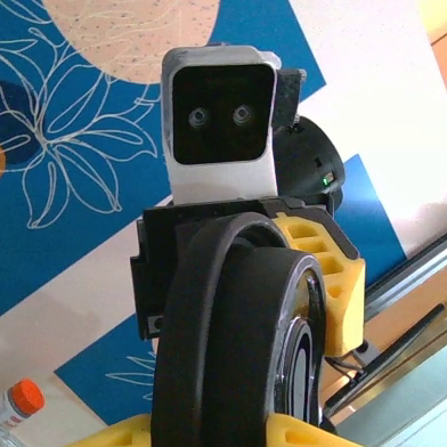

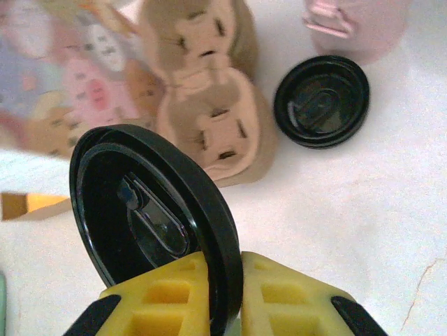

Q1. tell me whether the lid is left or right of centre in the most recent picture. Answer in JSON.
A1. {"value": "right"}

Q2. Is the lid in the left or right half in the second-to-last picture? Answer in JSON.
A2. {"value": "left"}

